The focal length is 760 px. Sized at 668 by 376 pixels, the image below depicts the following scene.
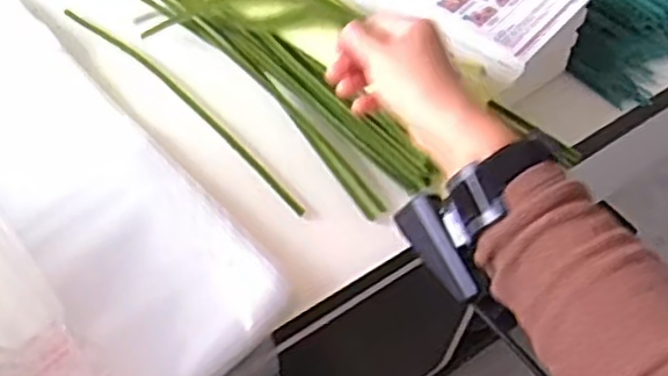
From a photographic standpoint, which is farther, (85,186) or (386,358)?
(386,358)

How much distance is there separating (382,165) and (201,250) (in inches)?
6.11

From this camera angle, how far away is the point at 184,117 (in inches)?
23.80

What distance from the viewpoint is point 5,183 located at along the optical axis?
0.551 meters

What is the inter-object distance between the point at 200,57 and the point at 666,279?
0.407m

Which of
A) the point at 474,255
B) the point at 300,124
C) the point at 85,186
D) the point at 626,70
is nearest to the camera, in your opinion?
the point at 474,255

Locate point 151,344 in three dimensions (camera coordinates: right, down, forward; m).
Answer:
(-0.118, 0.101, 0.488)

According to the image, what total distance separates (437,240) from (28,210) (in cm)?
29.2

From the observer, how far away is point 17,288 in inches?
19.69

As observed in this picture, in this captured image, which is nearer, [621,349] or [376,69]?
[621,349]

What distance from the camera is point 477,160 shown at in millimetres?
434

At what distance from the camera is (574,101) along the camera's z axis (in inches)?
26.19

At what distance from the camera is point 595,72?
2.209 ft

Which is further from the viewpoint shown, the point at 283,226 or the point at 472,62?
the point at 472,62

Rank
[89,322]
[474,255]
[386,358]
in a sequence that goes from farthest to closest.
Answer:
1. [386,358]
2. [89,322]
3. [474,255]

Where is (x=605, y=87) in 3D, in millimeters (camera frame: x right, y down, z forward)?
(231, -86, 669)

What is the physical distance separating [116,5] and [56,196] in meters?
0.218

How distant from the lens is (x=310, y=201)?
1.890 feet

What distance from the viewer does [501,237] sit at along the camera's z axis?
41.8cm

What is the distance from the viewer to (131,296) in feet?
1.653

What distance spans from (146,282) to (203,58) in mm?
218

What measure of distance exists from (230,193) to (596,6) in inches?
15.43

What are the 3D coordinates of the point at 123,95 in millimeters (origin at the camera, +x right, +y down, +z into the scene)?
(-176, -77, 621)
